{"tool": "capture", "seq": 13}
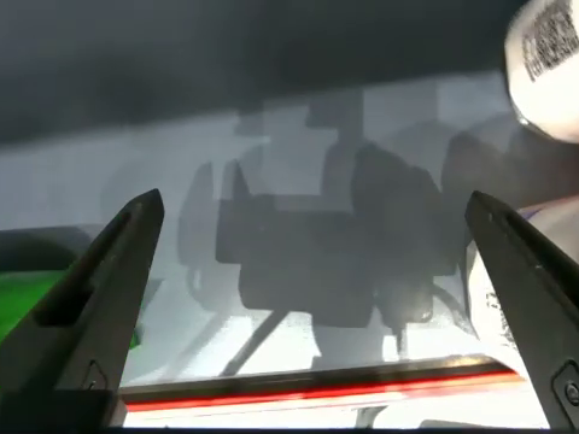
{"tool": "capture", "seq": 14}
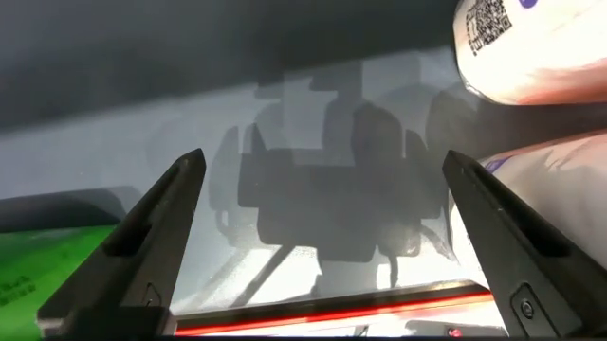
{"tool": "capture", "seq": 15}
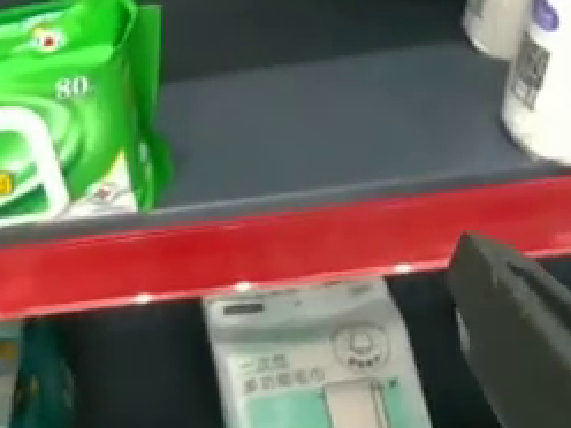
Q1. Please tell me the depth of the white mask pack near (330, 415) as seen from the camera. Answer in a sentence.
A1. I'd say 67.8 centimeters.

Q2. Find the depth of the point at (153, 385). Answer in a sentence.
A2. I'd say 78.8 centimeters.

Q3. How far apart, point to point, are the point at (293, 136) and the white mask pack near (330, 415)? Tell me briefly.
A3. Looks like 32.5 centimeters.

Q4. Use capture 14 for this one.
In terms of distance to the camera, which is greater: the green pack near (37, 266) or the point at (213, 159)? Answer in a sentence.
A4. The point at (213, 159) is more distant.

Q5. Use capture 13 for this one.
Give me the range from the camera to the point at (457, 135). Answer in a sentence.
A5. Its depth is about 19.4 centimeters.

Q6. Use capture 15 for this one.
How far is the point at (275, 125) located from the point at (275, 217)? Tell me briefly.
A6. About 7.6 centimeters.

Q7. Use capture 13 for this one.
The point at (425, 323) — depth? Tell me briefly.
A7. 18.4 centimeters or so.

